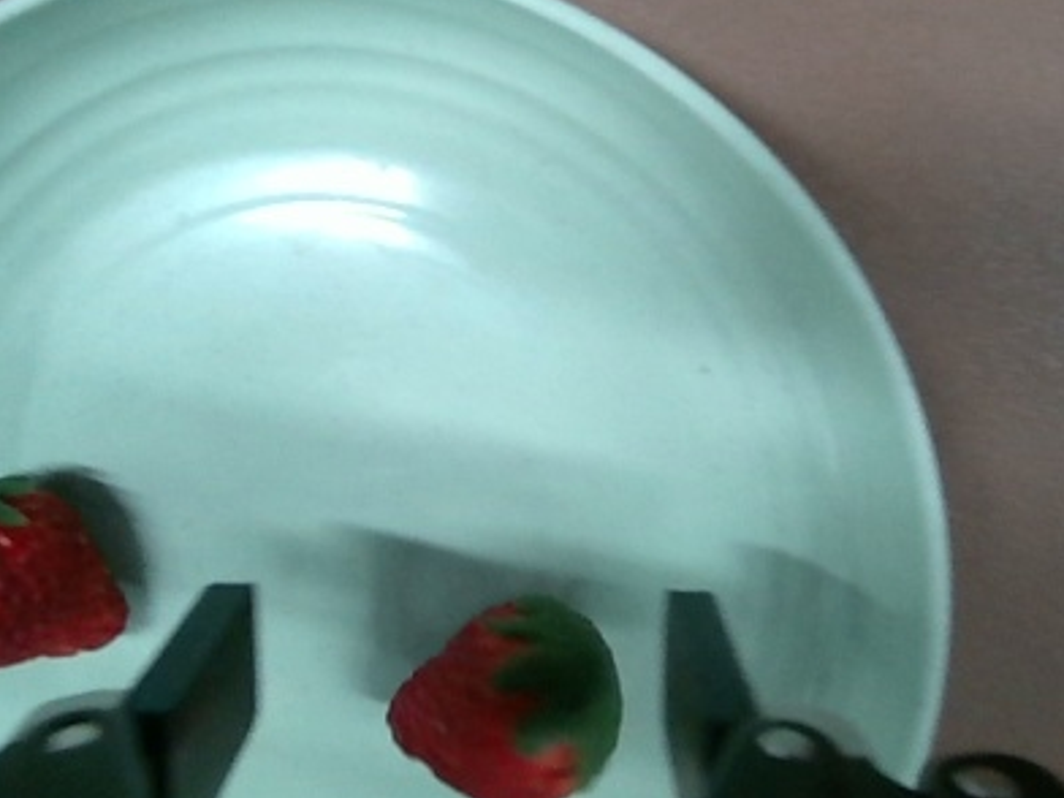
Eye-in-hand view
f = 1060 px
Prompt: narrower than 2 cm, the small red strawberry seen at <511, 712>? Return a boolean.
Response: False

